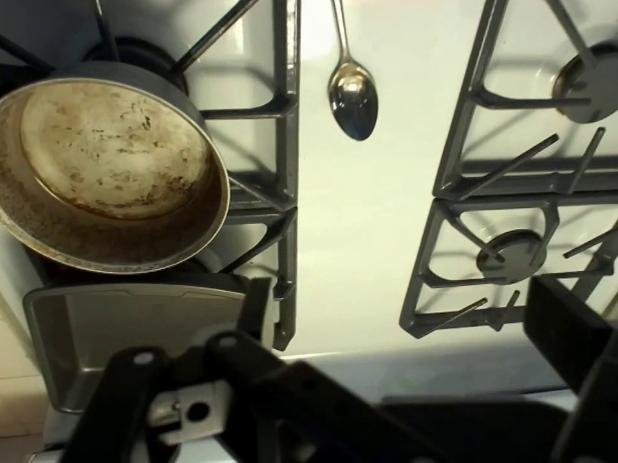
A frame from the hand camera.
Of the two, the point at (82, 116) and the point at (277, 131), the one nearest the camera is the point at (82, 116).
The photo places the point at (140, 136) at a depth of 36.2 cm.
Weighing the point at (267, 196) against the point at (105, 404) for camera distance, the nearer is the point at (105, 404).
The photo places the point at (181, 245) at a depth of 38.7 cm.
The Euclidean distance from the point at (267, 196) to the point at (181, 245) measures 9.9 cm.
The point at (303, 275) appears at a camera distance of 54.2 cm.
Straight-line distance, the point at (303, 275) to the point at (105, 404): 45.2 cm.
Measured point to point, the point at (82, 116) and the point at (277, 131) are 15.4 cm apart.
